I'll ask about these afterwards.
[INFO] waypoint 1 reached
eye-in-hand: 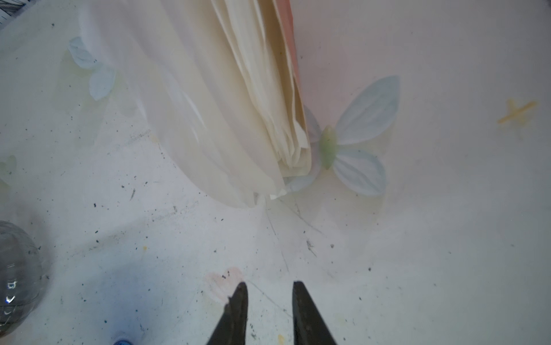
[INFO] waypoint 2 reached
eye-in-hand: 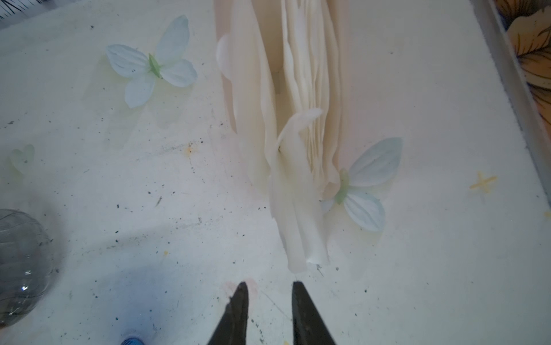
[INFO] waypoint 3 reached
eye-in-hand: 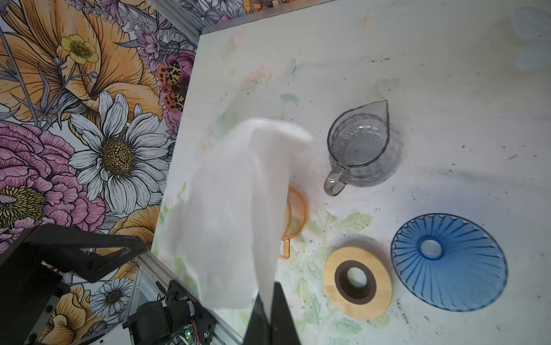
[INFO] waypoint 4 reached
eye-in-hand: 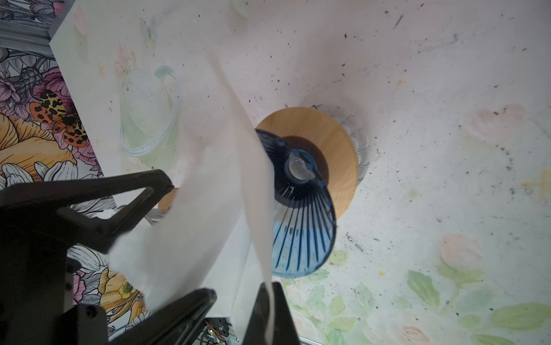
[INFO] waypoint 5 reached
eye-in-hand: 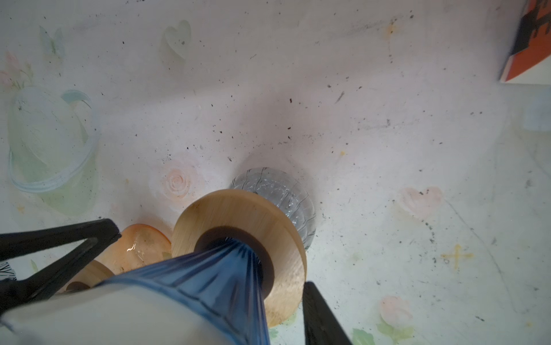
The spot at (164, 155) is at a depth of 25.8 centimeters.
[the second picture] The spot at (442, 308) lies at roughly 16.9 centimeters from the camera.
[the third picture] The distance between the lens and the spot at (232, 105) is 52.4 centimeters.
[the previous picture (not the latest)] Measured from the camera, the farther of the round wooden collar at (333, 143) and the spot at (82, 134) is the spot at (82, 134).
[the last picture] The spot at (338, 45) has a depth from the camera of 17.7 centimeters.
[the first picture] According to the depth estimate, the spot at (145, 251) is 18.4 centimeters from the camera.
